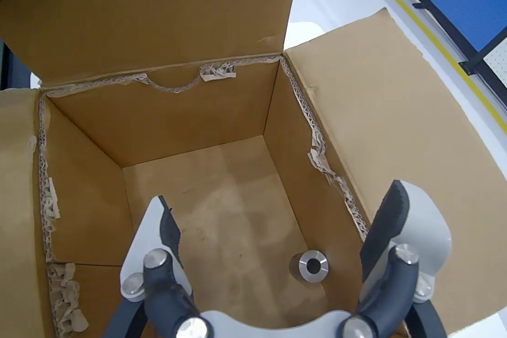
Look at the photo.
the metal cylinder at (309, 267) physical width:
1.5 inches
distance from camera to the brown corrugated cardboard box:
6.5 inches
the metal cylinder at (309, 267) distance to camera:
11.5 inches
